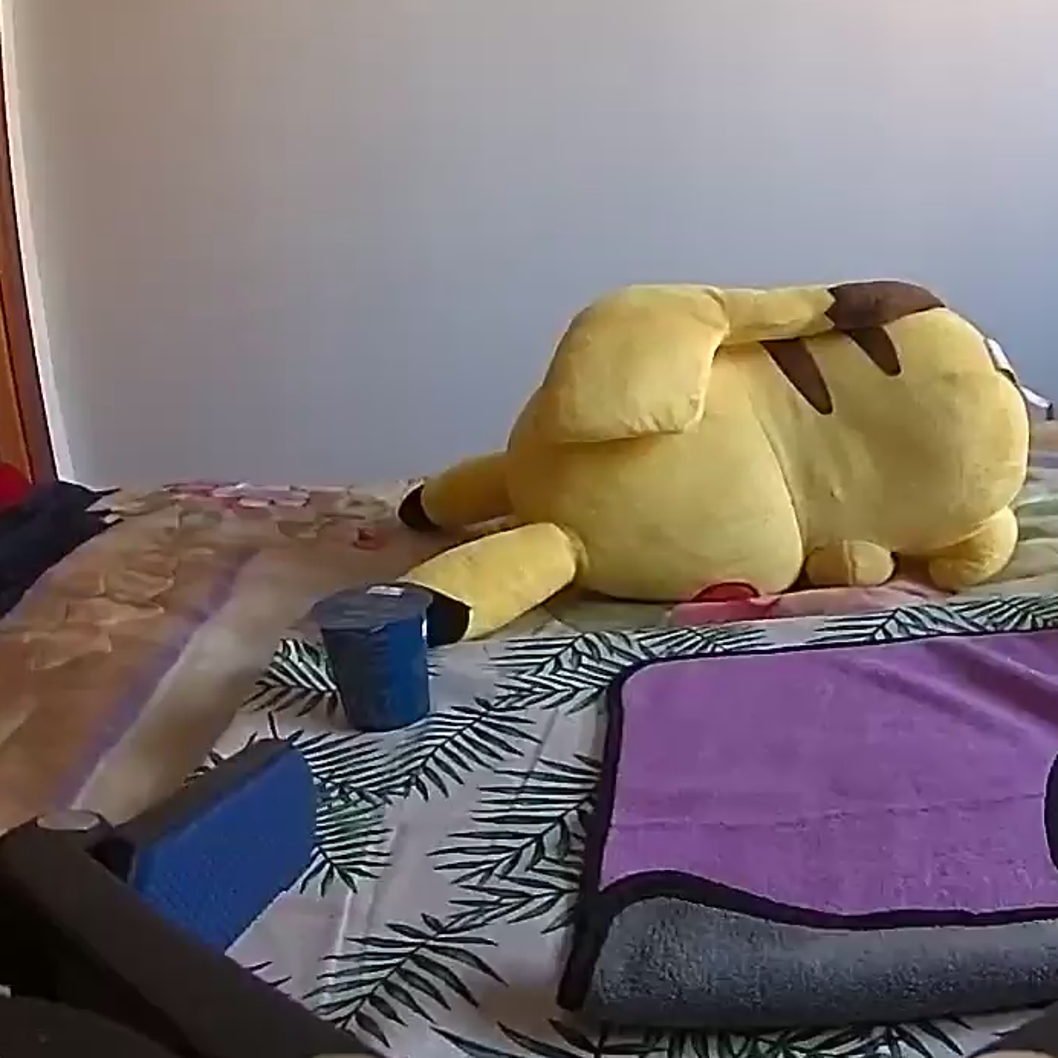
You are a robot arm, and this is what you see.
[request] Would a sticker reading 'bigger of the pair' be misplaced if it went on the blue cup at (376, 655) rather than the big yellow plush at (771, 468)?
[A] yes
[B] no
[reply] A
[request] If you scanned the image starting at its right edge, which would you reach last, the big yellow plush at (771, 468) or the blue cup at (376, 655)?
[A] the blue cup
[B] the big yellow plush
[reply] A
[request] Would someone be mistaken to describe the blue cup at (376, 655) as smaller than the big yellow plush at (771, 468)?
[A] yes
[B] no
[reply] B
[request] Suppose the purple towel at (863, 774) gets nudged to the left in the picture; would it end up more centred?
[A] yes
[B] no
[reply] A
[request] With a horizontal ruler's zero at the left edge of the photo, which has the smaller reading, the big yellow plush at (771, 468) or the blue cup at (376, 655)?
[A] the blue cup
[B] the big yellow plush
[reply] A
